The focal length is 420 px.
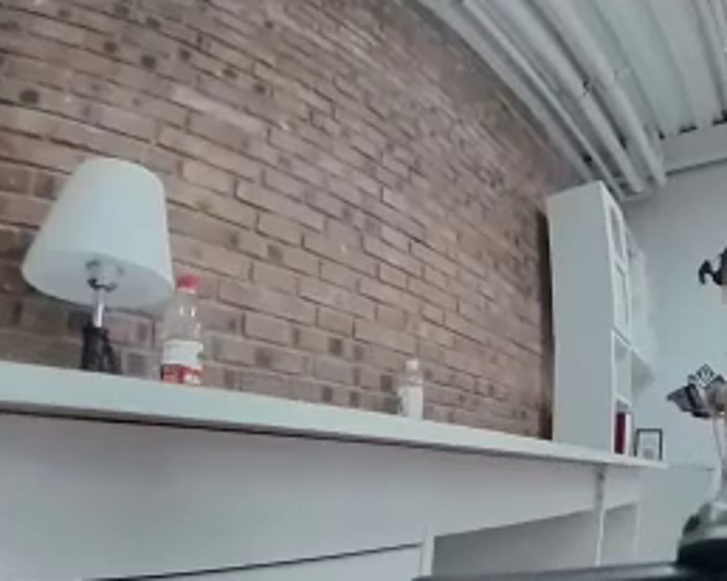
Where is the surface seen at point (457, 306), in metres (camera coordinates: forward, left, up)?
(1.369, -0.295, -0.042)

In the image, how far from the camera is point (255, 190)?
0.936 meters

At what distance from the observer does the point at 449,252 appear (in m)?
1.398

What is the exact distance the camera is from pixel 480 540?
71.8 centimetres

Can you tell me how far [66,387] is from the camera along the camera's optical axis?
11.4 cm

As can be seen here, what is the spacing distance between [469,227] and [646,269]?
1.387m

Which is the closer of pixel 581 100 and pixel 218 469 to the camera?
pixel 218 469

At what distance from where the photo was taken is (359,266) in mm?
1098

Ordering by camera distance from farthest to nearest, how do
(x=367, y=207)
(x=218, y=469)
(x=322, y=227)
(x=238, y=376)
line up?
(x=367, y=207)
(x=322, y=227)
(x=238, y=376)
(x=218, y=469)

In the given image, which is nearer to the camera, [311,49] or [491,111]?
[311,49]

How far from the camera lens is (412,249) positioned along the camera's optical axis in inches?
50.01

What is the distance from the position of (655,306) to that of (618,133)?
3.310 feet

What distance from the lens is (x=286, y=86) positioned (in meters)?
1.084

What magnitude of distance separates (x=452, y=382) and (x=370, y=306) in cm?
38.3

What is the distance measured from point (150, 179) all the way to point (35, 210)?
0.239 meters

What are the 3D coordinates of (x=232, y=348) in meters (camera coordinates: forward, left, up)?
(0.798, 0.251, -0.104)

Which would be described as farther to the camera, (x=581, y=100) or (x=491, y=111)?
(x=581, y=100)

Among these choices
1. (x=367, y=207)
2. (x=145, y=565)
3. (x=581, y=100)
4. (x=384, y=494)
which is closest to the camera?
(x=145, y=565)

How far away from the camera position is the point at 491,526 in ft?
1.269

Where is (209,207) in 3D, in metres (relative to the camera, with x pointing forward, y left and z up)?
(0.847, 0.297, 0.176)

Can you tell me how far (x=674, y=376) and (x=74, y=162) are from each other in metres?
2.821

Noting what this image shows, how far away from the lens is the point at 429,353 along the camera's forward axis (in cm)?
122.0

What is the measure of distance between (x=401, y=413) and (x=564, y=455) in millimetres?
676
